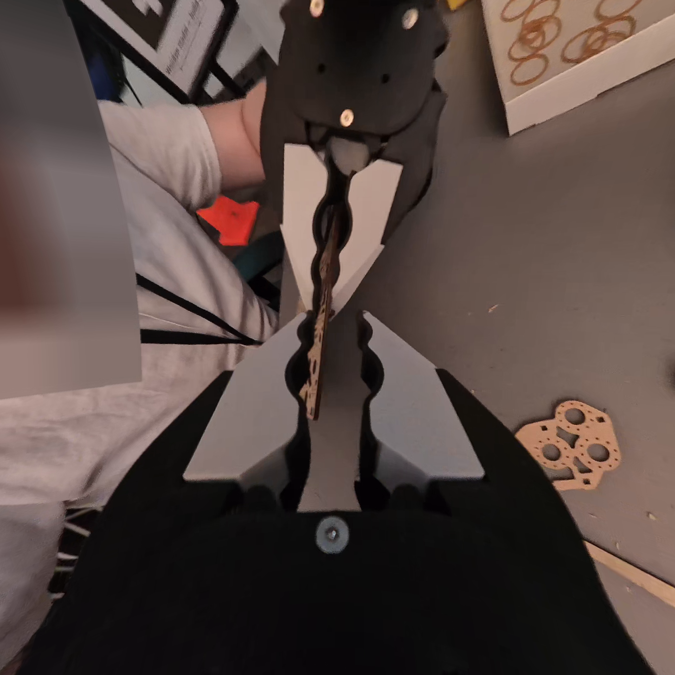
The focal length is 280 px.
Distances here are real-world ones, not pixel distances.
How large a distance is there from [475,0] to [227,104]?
30.0cm

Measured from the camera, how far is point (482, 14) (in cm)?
29.3

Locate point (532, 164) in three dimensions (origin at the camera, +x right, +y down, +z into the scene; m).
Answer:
(0.160, -0.142, 0.232)

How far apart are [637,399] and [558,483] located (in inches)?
2.69

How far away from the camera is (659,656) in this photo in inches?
5.67

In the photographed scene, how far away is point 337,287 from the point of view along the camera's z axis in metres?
0.18

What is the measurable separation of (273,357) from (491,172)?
267 millimetres

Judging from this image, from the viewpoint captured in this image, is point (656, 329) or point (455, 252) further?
point (455, 252)

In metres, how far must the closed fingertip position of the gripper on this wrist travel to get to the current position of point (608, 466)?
0.18

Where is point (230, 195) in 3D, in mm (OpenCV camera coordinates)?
(-794, -1048, 2093)

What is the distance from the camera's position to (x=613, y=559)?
15.9cm

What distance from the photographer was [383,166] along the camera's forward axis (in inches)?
5.83

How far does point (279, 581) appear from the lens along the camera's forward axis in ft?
0.15

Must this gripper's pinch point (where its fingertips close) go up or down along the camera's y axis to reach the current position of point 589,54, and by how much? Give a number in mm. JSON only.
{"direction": "up", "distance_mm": 209}

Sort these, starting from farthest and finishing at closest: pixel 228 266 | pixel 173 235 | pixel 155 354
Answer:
pixel 228 266 → pixel 173 235 → pixel 155 354

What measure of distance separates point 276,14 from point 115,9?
6.807 ft

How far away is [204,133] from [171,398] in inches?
12.70

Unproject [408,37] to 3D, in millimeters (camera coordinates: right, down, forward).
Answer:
(31, -130, 123)

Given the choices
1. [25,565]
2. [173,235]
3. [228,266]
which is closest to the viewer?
[25,565]

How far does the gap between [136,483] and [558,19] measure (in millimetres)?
423

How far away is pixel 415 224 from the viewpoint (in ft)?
0.94

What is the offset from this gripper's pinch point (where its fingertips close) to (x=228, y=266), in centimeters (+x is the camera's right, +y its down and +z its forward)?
(-16.0, -9.2, 26.7)

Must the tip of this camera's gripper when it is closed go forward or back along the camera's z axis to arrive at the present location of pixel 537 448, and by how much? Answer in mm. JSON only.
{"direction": "forward", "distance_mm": 35}

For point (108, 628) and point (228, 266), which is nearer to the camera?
point (108, 628)

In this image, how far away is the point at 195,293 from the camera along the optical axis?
14.24 inches

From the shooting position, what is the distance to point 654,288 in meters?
0.17
